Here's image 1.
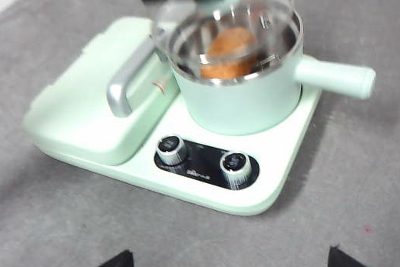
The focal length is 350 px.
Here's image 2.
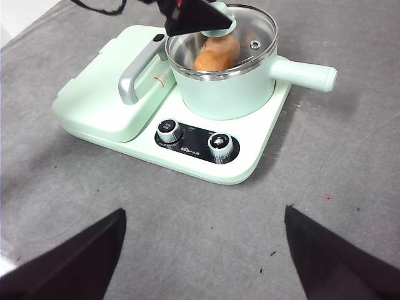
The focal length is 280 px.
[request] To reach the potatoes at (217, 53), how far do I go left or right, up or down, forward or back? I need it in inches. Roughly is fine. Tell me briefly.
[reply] The fingertips need to go 1 inch to the right, 2 inches up and 12 inches forward.
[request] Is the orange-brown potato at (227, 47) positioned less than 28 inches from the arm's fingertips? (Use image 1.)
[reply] yes
